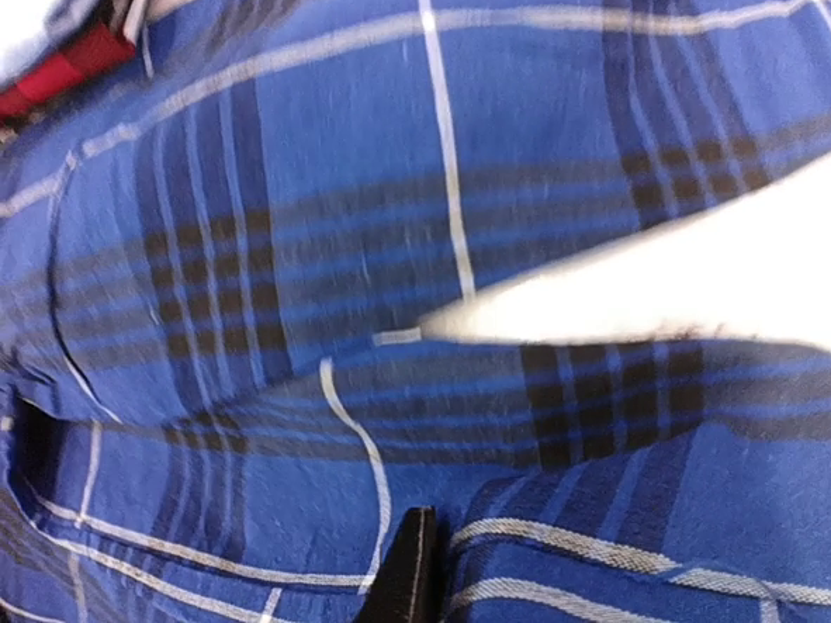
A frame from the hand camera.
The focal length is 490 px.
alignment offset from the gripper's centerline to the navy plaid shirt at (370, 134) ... left by 1.7 cm / up by 7.1 cm
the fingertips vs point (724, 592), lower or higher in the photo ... higher
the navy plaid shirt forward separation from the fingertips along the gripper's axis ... 5.2 cm
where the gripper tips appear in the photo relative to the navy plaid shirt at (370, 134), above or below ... below
